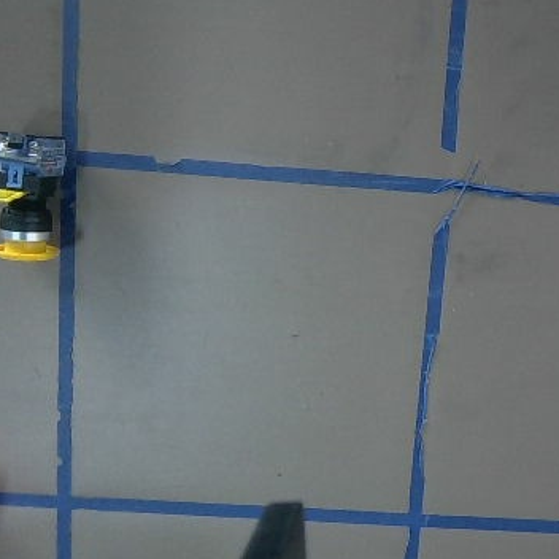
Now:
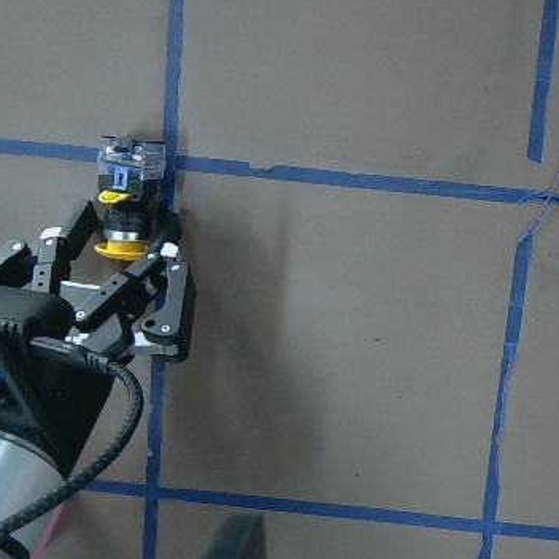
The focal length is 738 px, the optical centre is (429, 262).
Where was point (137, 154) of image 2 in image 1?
[32, 150]
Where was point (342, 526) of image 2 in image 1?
hidden
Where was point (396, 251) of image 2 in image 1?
[311, 245]
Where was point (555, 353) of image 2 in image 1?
[475, 342]
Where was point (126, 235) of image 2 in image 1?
[24, 235]
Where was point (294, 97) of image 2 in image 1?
[200, 89]
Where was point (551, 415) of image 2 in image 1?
[474, 405]
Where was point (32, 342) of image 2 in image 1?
moved
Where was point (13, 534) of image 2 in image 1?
moved
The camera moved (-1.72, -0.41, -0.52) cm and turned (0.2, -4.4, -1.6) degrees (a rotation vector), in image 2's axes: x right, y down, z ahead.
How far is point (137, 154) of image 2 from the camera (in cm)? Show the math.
Same point in image 1: (32, 150)
Lens distortion: small
Corrected for the turn = (32, 150) rotated by (-0.2, 4.4, 1.6) degrees = (106, 147)
Shift in x = 106 - 137 = -31 px
Pixels from centre = 106 - 429 = -323 px
Depth = (focal length × move right - pixels from centre × move ahead) / shift = (738 × (-1.72) - (-323) × (-0.52)) / (-31) = (-1269.36 - 167.96) / (-31) = -1437.32 / (-31) = 46.4 cm
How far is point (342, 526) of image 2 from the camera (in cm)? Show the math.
Same point in image 1: hidden, so can't triangulate
Estimated depth ≈ 53.0 cm
